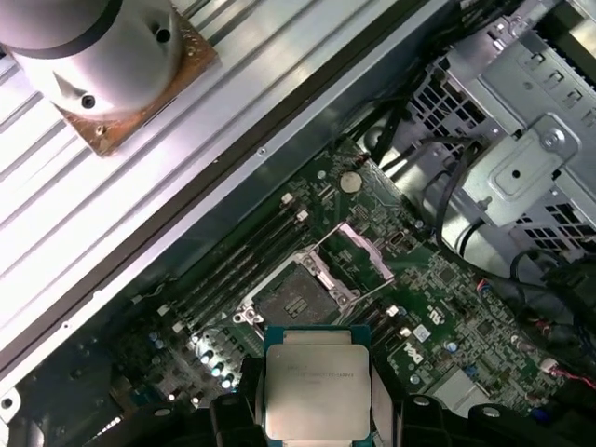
- Determine the distance from the cpu cover @ <370, 250> to the point at <391, 54>.
A. 24.9 cm B. 17.7 cm
- B
- Determine the distance from the point at <488, 205> to the point at <509, 196>. Use centimetres.
- 1.6 cm
- Determine the distance from the point at <24, 221> to the point at <480, 249>.
A. 45.0 cm B. 81.2 cm C. 24.9 cm
- A
- Determine the distance from the point at <248, 206> to the point at <65, 167>.
A. 10.2 cm B. 20.3 cm C. 5.1 cm
- B
- Depth of the point at <248, 206> from the viewer?
A. 31.9 cm B. 19.6 cm
- A
- Need the camera-distance difference: the cpu cover @ <370, 250> minus the point at <488, 205>.
A. 5.0 cm B. 7.5 cm
- B
- what is distance of the point at <509, 196> to the camera
A. 18.5 cm B. 26.0 cm C. 13.1 cm
- B
- Of the point at <391, 54> and the point at <480, 249>, which sits deeper in the scene?
A. the point at <480, 249> B. the point at <391, 54>
- A
